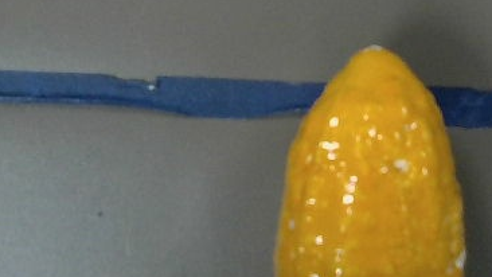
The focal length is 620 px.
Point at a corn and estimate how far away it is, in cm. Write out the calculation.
Location: (371, 233)
Edges: (277, 234), (463, 234)
Apparent size = 463 - 277 = 186 px
Actual size ≈ 3.9 cm
Depth = focal length * actual size / apparent size = 620 * 3.9 / 186 = 13.0 cm
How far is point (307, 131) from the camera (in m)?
0.135
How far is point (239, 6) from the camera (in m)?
0.152
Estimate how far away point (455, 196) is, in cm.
12.9
